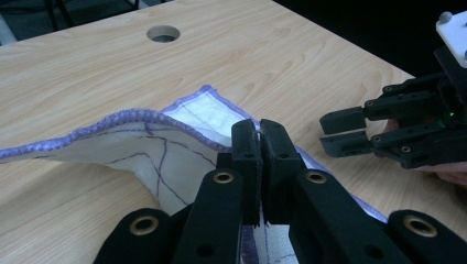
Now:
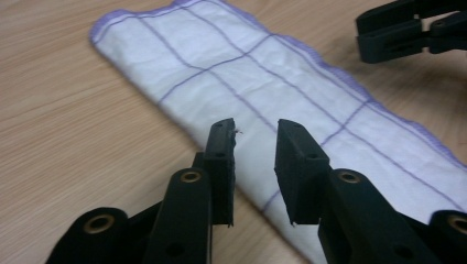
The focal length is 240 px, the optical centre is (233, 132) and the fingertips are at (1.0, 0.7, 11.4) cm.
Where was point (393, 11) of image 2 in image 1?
[347, 117]
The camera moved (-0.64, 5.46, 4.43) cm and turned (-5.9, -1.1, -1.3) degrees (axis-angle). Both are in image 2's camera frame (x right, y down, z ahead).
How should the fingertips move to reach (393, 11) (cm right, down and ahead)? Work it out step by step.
In image 1: (347, 117)
Lens distortion: small
Corrected for the turn = (347, 117) rotated by (5.9, 1.1, 1.3) degrees = (355, 94)
Disparity in y = 94 - 11 = 83 px
Pixels from centre = 94 - 132 = -38 px
Depth = (focal length × move down - pixels from centre × move ahead) / disparity = (240 × 5.46 - (-38) × 4.43) / 83 = (1310.4 - (-168.34)) / 83 = 1478.74 / 83 = 17.8 cm
Right of the camera ≈ 12.0 cm
Down from the camera ≈ -9.1 cm
Offset = (right, down, depth) - fingertips = (12.0, -9.1, 17.8) - (1.0, 0.7, 11.4) = (11.0, -9.8, 6.4) cm
If I closed now, would that point be between the fingertips? no
